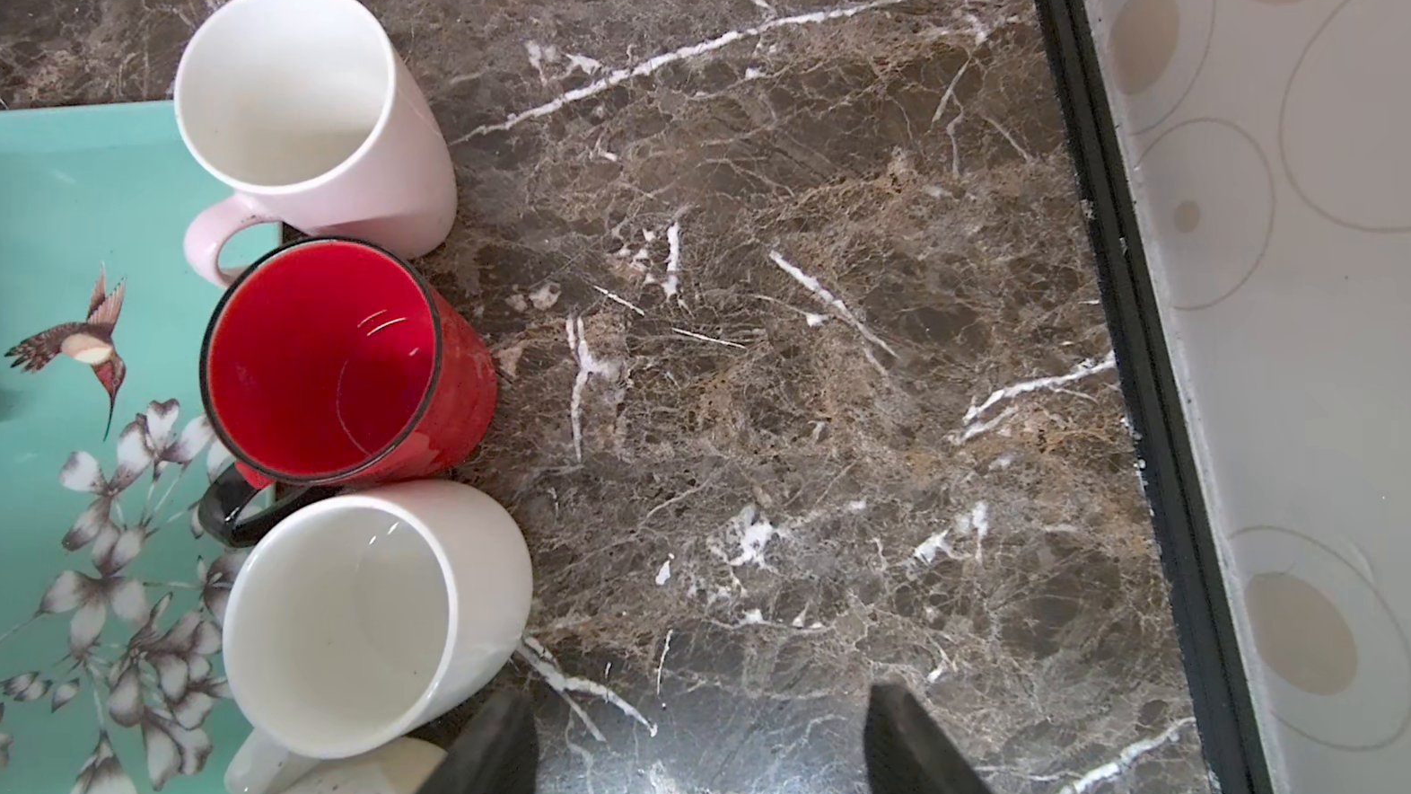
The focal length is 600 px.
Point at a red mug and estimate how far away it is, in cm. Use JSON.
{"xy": [346, 369], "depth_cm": 28.7}
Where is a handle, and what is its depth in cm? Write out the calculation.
Location: (232, 216)
Endpoints: (198, 273), (252, 198)
Size in pixels = √((252 − 198)² + (273 − 198)²) = 92 px
Physical size ≈ 3.3 cm
Distance = focal length × physical size / size in pixels = 600 × 3.3 / 92 = 21.5 cm
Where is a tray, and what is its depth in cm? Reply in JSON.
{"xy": [34, 762], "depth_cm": 27.0}
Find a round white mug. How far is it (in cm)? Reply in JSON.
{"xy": [303, 119], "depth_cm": 26.1}
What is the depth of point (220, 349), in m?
0.225
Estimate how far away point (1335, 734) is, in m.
0.308
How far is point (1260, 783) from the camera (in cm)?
32.7
